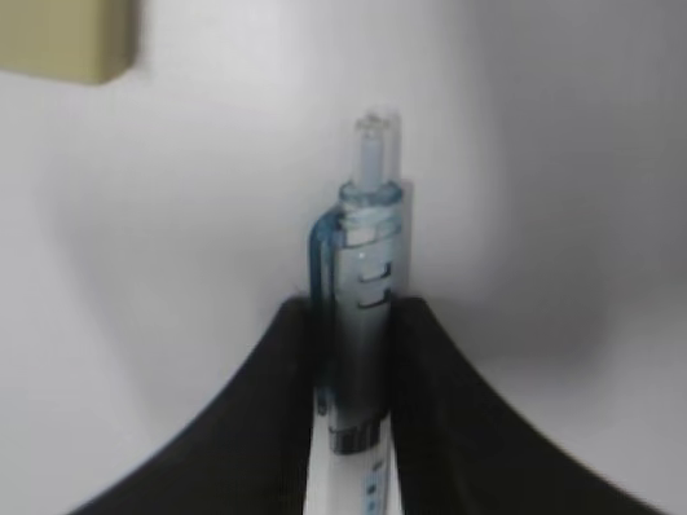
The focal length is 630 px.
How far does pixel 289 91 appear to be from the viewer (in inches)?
3.75

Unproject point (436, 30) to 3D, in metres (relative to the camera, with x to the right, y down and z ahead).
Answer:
(0.013, -0.033, 0.090)

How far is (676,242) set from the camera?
104mm

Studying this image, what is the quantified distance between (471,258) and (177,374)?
59 mm

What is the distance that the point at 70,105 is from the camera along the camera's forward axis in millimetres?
98

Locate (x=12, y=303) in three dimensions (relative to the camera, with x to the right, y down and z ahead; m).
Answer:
(-0.059, 0.008, 0.117)

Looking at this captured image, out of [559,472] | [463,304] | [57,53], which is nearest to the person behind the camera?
[559,472]

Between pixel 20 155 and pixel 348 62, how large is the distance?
5.5 centimetres

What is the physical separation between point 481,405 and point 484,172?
0.04 metres

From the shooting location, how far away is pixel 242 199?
0.10 m

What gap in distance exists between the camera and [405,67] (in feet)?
0.30

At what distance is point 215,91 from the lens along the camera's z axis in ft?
0.32

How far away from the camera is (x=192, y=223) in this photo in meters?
0.11

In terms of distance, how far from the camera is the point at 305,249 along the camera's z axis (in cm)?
10.8

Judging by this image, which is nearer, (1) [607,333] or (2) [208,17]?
(2) [208,17]

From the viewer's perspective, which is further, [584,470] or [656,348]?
[656,348]

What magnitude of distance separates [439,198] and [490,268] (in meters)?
0.02

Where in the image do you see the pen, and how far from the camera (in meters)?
(364, 304), 0.108 meters
